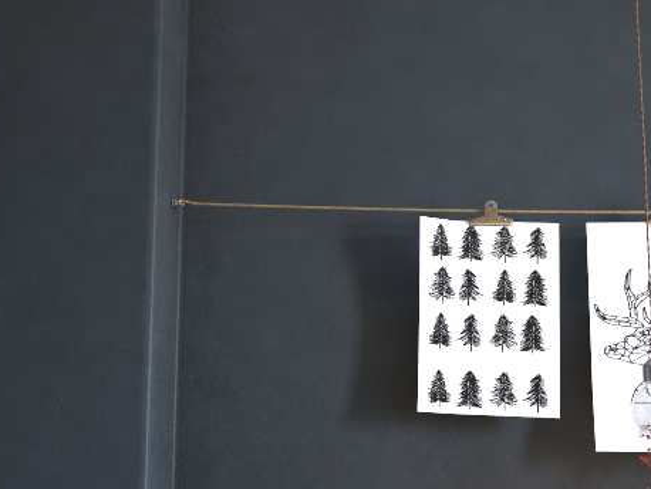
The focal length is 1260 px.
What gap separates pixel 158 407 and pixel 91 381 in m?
0.20

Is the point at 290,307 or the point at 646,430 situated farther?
the point at 290,307

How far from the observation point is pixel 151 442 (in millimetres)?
3413

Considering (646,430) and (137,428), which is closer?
(646,430)

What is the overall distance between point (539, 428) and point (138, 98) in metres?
1.48

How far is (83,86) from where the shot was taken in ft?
11.9

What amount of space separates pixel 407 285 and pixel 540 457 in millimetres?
623

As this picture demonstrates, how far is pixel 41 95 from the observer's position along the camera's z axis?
3634 millimetres

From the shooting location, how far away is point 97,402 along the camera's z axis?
11.2 ft

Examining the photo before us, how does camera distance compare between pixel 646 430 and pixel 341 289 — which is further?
pixel 341 289

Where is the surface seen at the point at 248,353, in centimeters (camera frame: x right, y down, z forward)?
(-23, 32, 371)

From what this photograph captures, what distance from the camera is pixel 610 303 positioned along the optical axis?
3.54m

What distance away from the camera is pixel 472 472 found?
3.57m

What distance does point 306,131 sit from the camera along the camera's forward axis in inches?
151

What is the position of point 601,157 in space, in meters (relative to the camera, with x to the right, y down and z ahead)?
(0.81, -0.26, 3.73)

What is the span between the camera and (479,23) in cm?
386

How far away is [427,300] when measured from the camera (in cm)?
359

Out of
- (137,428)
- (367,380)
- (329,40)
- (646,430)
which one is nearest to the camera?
(646,430)

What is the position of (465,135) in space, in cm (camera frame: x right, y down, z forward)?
(42, -32, 379)

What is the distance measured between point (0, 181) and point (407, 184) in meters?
1.19

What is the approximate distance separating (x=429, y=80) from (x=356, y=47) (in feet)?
0.83

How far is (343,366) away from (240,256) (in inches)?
17.9

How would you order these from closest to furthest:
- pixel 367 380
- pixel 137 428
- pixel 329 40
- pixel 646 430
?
pixel 646 430 < pixel 137 428 < pixel 367 380 < pixel 329 40
